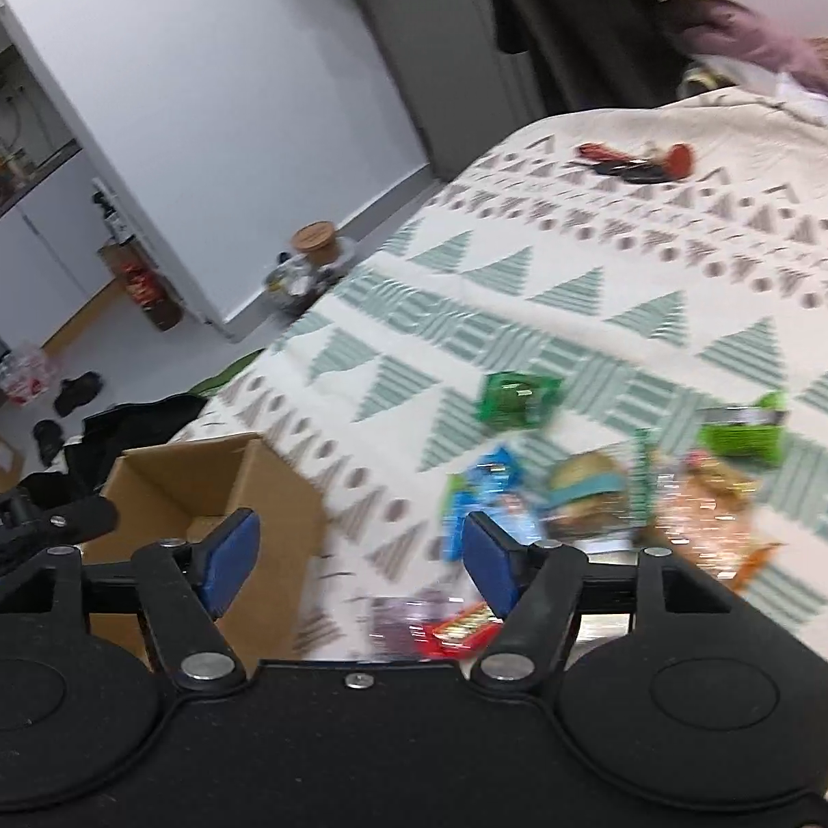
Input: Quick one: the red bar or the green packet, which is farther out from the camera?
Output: green packet
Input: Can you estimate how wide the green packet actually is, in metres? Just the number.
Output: 0.040
